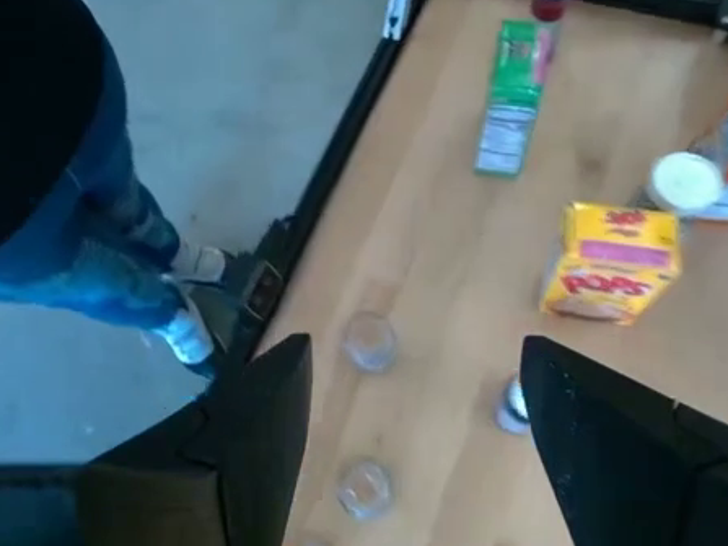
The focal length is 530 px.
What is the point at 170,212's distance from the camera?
1.533 m

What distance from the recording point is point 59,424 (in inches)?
52.61

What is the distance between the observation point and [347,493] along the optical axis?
366 millimetres

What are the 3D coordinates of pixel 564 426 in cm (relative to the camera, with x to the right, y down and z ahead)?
(3.3, 2.5, 8.7)

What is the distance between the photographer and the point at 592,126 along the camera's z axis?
505 millimetres

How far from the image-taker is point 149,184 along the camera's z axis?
1573 mm

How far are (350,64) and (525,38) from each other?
52.72 inches

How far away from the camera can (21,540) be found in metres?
0.035

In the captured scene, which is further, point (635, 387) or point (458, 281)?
point (458, 281)

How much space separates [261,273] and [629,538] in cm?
39.2

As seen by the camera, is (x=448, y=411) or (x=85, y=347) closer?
(x=448, y=411)

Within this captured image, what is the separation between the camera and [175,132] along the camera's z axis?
5.366 ft

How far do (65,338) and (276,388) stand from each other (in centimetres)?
156.0

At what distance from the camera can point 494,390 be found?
43.1 cm

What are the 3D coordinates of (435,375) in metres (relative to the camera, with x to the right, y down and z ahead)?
(0.060, 0.086, 0.442)

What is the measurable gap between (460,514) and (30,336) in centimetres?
142.4

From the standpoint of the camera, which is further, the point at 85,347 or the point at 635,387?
the point at 85,347
